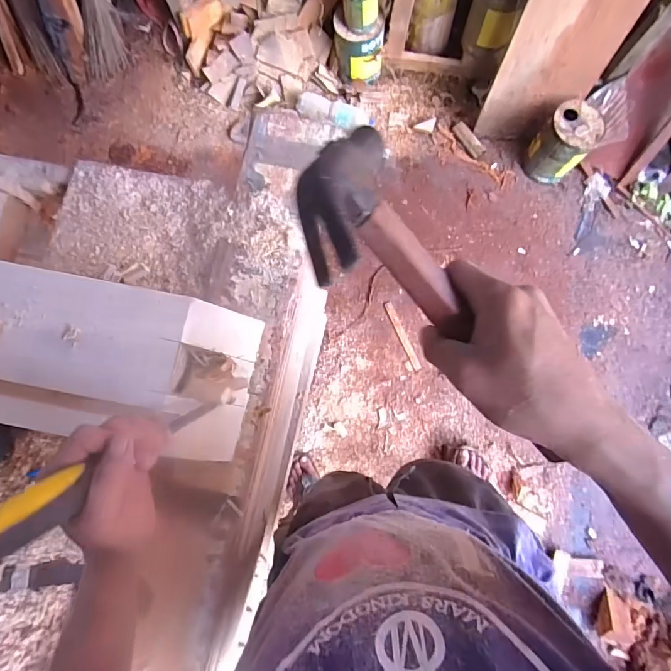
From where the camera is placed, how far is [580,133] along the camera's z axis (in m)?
1.304

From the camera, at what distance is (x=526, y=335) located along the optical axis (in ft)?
0.754

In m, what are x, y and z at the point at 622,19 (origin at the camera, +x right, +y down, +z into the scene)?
(0.819, -0.902, 1.160)

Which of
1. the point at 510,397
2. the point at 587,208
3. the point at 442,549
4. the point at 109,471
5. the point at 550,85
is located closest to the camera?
the point at 510,397

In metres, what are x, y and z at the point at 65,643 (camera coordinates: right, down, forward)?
(-0.197, 0.224, 0.295)

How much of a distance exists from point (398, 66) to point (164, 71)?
907 millimetres

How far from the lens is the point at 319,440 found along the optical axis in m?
1.296

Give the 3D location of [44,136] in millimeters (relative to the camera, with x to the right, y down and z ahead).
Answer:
(-1091, -747, 1524)

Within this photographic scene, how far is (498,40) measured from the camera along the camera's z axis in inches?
51.89

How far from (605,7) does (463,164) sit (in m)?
0.541

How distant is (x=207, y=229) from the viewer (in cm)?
55.3

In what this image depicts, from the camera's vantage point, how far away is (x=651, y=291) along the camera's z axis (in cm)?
146.2

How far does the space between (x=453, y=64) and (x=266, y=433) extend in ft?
5.178

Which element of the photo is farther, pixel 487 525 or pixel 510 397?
pixel 487 525

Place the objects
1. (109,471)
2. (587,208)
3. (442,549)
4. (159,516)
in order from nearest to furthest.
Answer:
(109,471) → (442,549) → (159,516) → (587,208)

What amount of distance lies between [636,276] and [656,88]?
61.8 centimetres

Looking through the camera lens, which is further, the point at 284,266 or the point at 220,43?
the point at 220,43

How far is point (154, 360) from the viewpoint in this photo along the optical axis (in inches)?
17.33

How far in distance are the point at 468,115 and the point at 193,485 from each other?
1.589 metres

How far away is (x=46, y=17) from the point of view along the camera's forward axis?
1371 millimetres

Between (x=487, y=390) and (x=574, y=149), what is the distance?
55.12 inches

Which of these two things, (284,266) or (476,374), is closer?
(476,374)

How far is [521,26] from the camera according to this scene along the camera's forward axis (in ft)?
3.854
